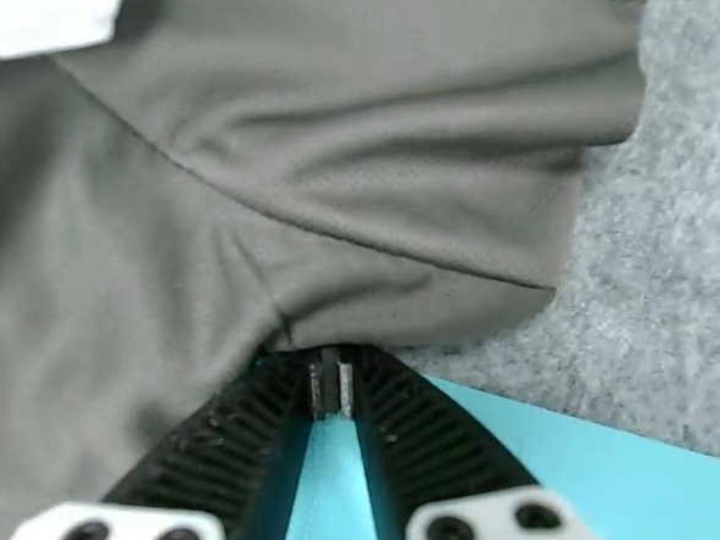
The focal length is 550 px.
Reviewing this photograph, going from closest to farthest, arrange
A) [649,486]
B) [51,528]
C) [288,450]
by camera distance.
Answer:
[51,528] < [288,450] < [649,486]

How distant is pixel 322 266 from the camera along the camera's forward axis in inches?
5.20

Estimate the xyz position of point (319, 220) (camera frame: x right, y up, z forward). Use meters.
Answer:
(-0.009, 0.012, 0.130)

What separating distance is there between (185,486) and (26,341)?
6.4 centimetres

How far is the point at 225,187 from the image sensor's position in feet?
0.426

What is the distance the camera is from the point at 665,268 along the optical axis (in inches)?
4.92

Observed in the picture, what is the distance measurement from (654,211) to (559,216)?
0.022 m

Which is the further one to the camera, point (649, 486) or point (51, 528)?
point (649, 486)

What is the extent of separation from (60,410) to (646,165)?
14.7 cm

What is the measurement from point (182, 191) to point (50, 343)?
0.048m

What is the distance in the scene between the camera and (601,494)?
150 millimetres

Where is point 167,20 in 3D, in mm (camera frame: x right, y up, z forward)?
(-43, 56, 123)

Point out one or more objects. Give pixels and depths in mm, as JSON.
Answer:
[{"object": "grey shirt", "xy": [349, 154], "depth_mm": 127}]

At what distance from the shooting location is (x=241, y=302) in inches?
5.25

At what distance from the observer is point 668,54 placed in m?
0.118

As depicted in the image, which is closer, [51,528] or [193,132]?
[51,528]

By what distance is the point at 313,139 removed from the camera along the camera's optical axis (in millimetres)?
127

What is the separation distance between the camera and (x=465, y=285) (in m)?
0.138
